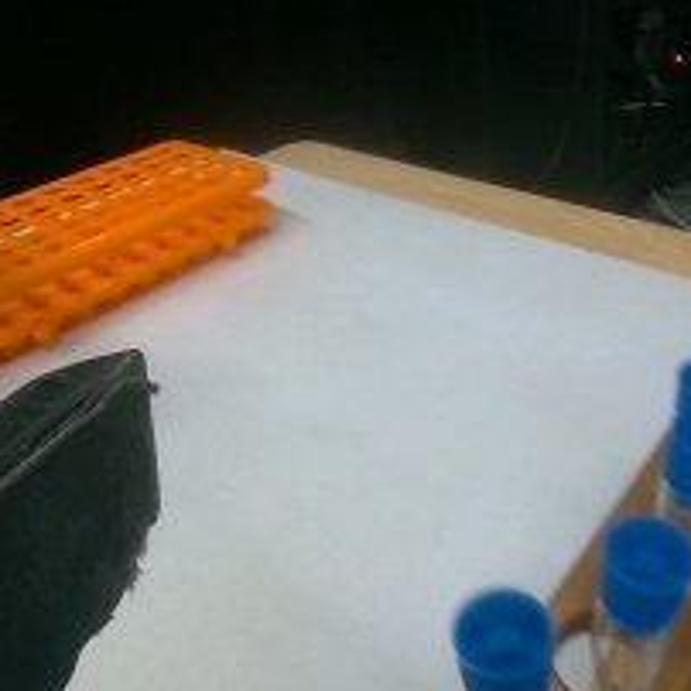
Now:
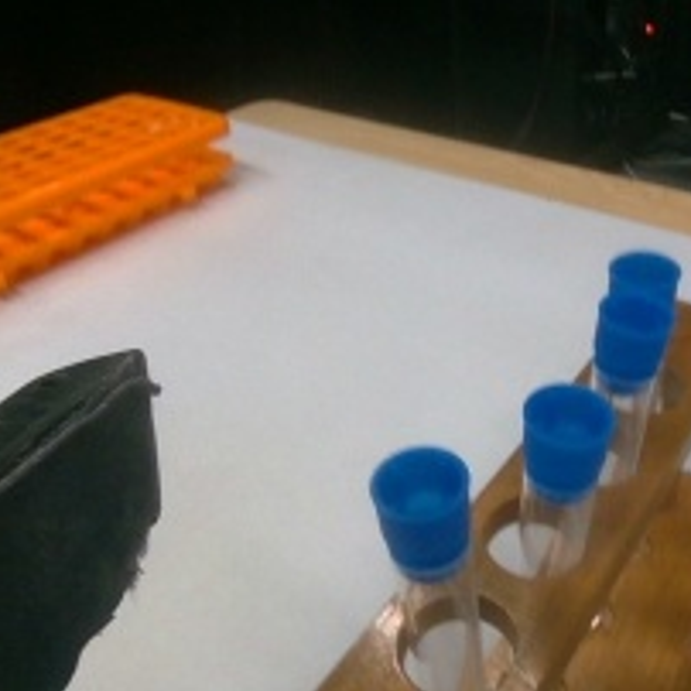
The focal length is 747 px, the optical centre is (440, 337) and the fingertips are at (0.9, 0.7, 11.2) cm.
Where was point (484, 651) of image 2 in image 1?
out of view
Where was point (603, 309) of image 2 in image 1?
[676, 427]
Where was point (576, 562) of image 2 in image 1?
[651, 688]
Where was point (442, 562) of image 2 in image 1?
out of view
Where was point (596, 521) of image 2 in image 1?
[671, 646]
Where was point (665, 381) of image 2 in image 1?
out of view
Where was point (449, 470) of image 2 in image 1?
[530, 617]
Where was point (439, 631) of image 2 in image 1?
out of view
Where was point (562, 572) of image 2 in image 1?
out of view
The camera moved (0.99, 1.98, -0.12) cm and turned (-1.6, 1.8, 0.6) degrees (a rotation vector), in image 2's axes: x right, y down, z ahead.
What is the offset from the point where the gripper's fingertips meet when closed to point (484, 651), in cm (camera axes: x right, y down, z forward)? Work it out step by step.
Same point in image 1: out of view, so can't triangulate
Depth: about 14.7 cm
Right of the camera = (x - centre x) * depth / focal length = (484 - 440) * 14.7 / 747 = 0.9 cm
Down from the camera = (y - centre y) * depth / focal length = (651 - 337) * 14.7 / 747 = 6.2 cm
Offset = (right, down, depth) - fingertips = (0.9, 6.2, 14.7) - (0.9, 0.7, 11.2) = (0.0, 5.5, 3.5) cm
Between the fingers? no
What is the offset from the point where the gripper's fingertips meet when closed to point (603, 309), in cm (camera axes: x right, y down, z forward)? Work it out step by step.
Same point in image 1: (676, 427)
Lens distortion: small
Corrected for the turn = (676, 427) rotated by (1.6, -1.8, -0.6) degrees = (651, 403)
Disparity in y = 403 - 309 = 94 px
Pixels from centre = 403 - 337 = 66 px
Depth = (focal length * move down - pixels from centre * move ahead) / disparity = (747 * 1.98 - 66 * (-0.12)) / 94 = (1479.06 - (-7.92)) / 94 = 1486.98 / 94 = 15.8 cm
Right of the camera = (x - centre x) * depth / focal length = (603 - 440) * 15.8 / 747 = 3.4 cm
Down from the camera = (y - centre y) * depth / focal length = (309 - 337) * 15.8 / 747 = -0.6 cm
Offset = (right, down, depth) - fingertips = (3.4, -0.6, 15.8) - (0.9, 0.7, 11.2) = (2.5, -1.3, 4.6) cm
Between the fingers? no
